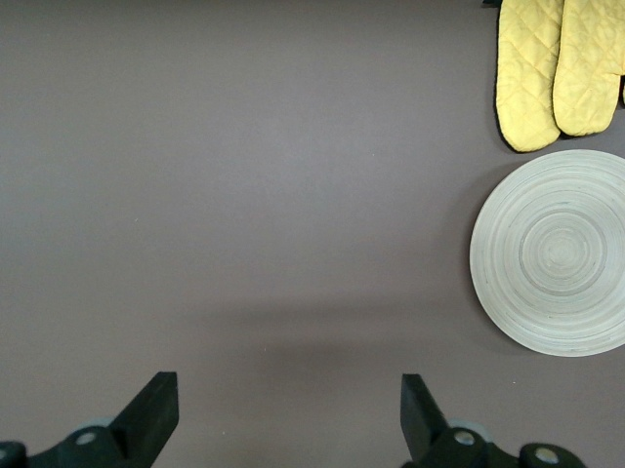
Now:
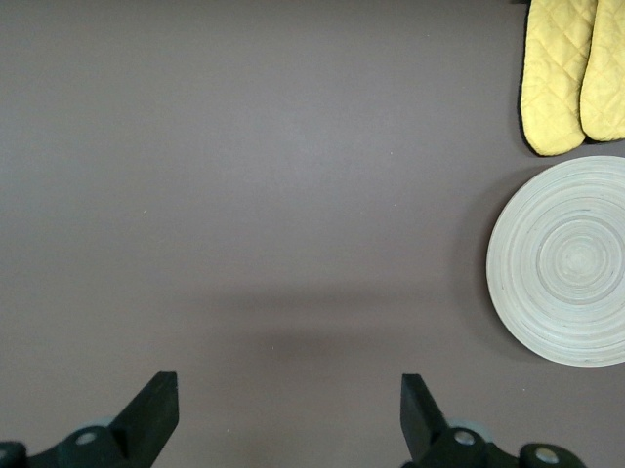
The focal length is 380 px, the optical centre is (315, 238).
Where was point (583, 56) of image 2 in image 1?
[554, 55]
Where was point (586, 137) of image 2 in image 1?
[561, 133]
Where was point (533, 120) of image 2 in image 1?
[509, 118]
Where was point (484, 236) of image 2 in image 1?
[467, 232]
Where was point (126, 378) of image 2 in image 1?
[123, 384]
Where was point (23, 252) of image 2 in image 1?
[20, 263]
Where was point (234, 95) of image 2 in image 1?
[220, 104]
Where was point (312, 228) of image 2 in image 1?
[299, 230]
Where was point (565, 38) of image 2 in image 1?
[536, 39]
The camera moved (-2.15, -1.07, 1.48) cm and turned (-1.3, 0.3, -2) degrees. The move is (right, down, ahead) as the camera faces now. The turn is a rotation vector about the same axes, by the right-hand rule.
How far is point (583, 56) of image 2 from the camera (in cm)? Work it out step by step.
Match in image 1: (554, 55)
Lens distortion: small
Corrected for the turn = (554, 55) rotated by (1.3, -0.3, 2) degrees = (560, 53)
Disparity in x = 560 - 583 = -23 px
Pixels from centre = 560 - 315 = 245 px
Depth = (focal length · move right - pixels from centre · move ahead) / disparity = (380 · (-2.15) - 245 · 1.48) / (-23) = (-817 - 362.6) / (-23) = -1179.6 / (-23) = 51.3 cm
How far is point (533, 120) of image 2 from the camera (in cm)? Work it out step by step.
Match in image 1: (509, 118)
Lens distortion: small
Corrected for the turn = (509, 118) rotated by (1.3, -0.3, 2) degrees = (512, 116)
Disparity in x = 512 - 533 = -21 px
Pixels from centre = 512 - 315 = 197 px
Depth = (focal length · move right - pixels from centre · move ahead) / disparity = (380 · (-2.15) - 197 · 1.48) / (-21) = (-817 - 291.56) / (-21) = -1108.56 / (-21) = 52.8 cm
